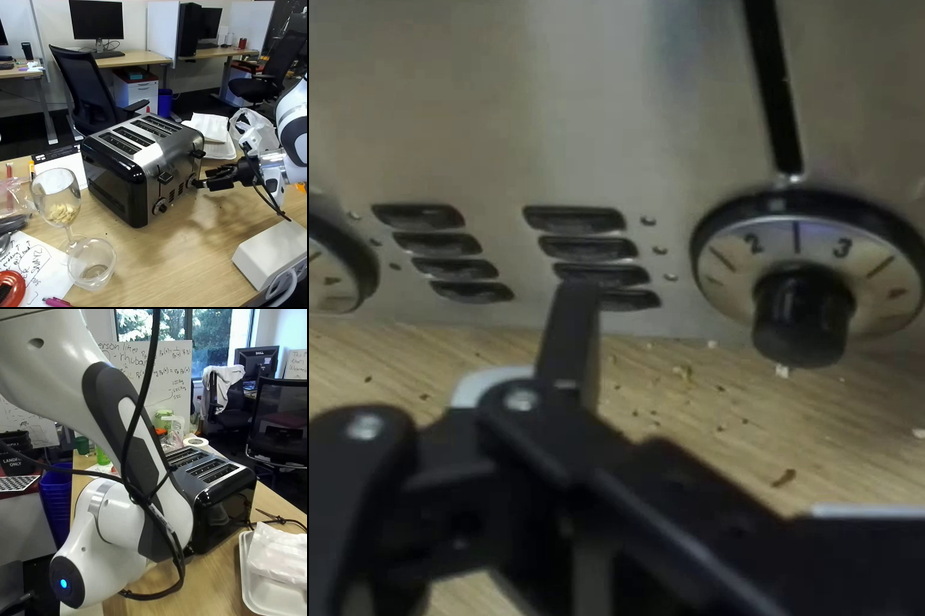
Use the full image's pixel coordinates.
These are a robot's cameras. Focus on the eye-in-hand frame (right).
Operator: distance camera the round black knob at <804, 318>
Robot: about 17.4 centimeters
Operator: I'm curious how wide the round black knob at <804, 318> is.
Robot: about 1.9 centimeters
